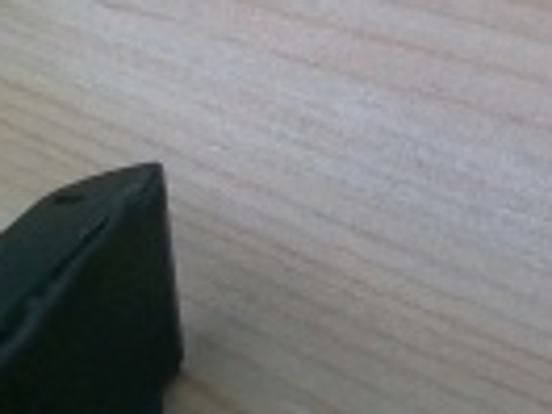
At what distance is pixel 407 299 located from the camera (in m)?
0.109

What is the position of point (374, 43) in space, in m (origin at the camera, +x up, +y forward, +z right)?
(0.023, 0.125, 0.014)

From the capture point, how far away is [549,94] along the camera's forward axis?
116mm

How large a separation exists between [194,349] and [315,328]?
0.047 feet

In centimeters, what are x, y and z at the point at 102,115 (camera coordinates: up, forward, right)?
(1.3, 12.8, -2.2)

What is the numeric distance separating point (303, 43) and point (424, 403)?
0.052 metres

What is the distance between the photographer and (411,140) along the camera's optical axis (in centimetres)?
11.8

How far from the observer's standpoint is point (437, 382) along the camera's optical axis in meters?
0.104

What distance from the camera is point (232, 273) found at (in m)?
0.115

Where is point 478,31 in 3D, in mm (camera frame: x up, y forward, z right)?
(24, 123, 28)

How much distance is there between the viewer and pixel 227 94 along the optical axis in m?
0.125

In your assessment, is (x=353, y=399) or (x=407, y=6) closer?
(x=353, y=399)

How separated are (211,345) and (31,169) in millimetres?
35

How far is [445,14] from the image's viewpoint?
0.125m

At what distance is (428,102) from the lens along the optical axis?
0.392 feet

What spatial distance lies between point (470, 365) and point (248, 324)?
2.7cm

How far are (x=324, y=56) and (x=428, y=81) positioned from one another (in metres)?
0.015

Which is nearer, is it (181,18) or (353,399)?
(353,399)

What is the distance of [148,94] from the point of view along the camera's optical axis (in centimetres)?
12.8

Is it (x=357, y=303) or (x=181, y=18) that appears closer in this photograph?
(x=357, y=303)

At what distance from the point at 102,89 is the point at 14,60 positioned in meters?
0.014
